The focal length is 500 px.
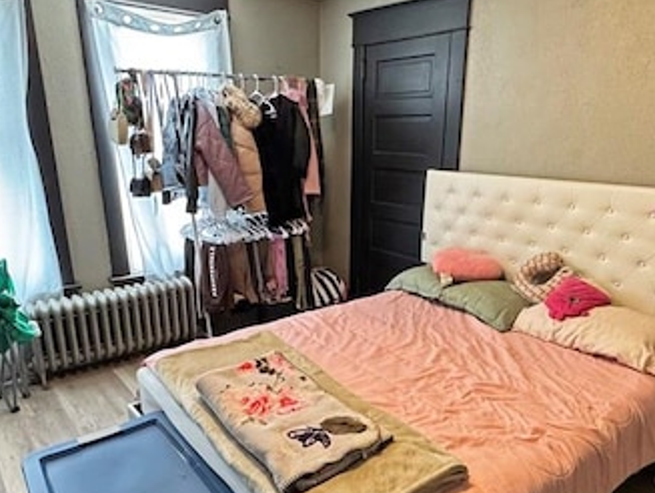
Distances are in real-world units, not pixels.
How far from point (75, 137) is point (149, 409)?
1871 millimetres

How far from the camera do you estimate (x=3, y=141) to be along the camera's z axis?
2.87 meters

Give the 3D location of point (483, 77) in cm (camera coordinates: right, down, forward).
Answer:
(90, -94, 298)

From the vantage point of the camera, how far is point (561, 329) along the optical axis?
221cm

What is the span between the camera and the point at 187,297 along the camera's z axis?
3400 mm

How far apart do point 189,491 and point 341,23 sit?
3414mm

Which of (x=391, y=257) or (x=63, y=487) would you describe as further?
(x=391, y=257)

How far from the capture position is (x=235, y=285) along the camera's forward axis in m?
3.38

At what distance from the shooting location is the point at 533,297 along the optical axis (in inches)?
100.0

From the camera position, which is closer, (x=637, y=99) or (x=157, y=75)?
(x=637, y=99)

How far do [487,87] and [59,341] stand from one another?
114 inches

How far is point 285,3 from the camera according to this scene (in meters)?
3.86

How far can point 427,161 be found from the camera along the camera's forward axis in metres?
3.36

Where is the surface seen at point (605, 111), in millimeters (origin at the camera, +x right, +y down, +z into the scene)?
(1332, -628, 2455)

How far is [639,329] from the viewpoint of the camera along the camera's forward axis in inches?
79.8

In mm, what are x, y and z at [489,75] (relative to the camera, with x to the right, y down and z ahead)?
(923, -946, 2950)

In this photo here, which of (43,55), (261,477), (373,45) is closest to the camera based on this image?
(261,477)

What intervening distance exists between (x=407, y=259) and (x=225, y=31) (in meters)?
1.97

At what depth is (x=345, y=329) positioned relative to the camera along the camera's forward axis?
2.40 m

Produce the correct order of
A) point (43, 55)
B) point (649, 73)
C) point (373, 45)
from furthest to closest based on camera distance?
1. point (373, 45)
2. point (43, 55)
3. point (649, 73)

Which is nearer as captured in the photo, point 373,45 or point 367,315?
point 367,315

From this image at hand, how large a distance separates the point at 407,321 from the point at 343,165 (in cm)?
181

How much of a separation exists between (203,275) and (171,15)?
5.40 feet
